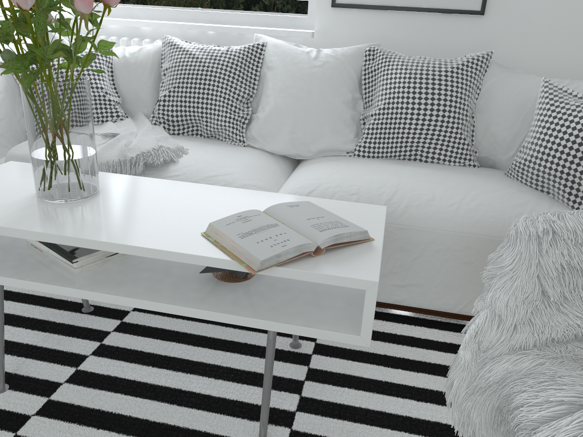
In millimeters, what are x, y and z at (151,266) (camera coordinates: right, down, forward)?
(-365, 125, 1312)

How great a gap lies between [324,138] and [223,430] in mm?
1243

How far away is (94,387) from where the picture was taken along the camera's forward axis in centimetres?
142

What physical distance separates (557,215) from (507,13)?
1741 mm

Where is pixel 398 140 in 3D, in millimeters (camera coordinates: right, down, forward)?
(433, -315, 2046)

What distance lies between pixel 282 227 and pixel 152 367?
682mm

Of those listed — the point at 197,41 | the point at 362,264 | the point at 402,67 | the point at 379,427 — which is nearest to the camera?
the point at 362,264

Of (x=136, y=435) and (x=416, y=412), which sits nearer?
(x=136, y=435)

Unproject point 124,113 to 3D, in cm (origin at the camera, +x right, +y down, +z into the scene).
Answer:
(-76, -48, 230)

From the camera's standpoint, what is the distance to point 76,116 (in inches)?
49.6

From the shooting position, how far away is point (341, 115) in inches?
83.4

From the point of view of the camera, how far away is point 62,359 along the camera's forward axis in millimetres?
1522

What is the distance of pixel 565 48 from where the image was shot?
92.5 inches

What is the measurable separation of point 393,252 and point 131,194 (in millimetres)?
879

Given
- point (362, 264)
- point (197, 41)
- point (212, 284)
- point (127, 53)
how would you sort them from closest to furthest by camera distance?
point (362, 264) → point (212, 284) → point (127, 53) → point (197, 41)

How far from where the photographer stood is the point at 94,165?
135cm

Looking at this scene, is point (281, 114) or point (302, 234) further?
point (281, 114)

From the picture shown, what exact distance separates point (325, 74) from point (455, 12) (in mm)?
757

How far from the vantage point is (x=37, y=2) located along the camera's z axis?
1155 millimetres

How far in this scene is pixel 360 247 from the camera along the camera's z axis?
3.81 feet

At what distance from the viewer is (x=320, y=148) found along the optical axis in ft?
6.98

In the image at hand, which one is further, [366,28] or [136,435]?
[366,28]

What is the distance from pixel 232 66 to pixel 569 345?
177cm
